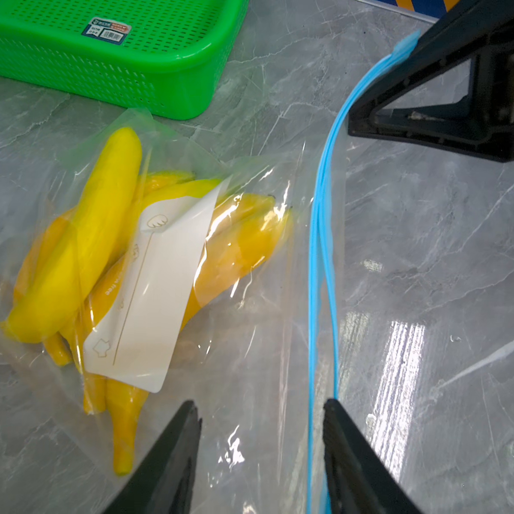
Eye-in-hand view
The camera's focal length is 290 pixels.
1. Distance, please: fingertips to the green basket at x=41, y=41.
32.1 cm.
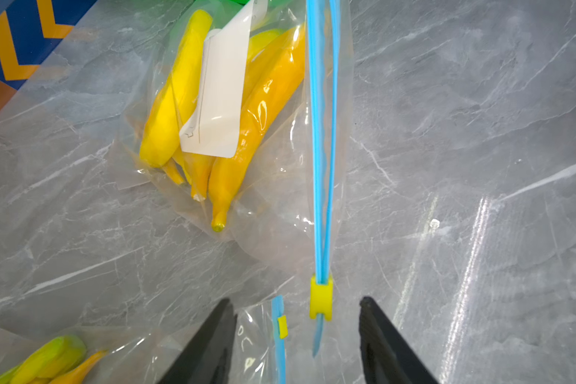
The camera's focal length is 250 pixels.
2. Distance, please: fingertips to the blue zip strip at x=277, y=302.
14.4 cm.
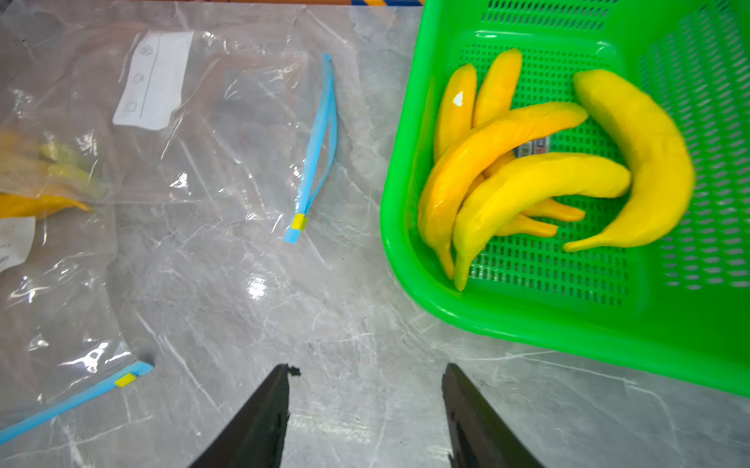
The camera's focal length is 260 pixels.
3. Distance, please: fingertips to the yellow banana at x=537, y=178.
18.5 cm.
